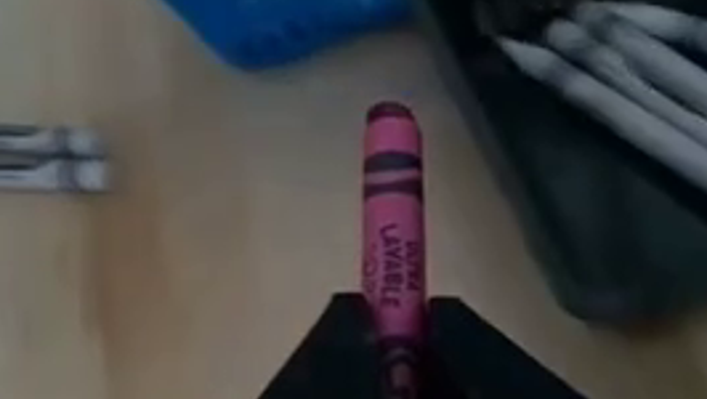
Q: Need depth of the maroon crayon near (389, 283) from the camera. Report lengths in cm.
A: 9.9 cm
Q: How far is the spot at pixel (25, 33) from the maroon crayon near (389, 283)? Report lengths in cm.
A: 23.4 cm
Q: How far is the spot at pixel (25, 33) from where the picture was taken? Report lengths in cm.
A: 29.1 cm
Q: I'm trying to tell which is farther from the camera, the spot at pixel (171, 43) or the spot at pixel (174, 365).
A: the spot at pixel (171, 43)
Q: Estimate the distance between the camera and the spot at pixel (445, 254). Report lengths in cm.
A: 21.5 cm
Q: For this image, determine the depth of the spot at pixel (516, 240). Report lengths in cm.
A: 21.3 cm
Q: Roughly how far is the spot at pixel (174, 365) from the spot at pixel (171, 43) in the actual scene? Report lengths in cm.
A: 10.8 cm
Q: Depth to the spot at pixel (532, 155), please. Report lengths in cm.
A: 22.1 cm
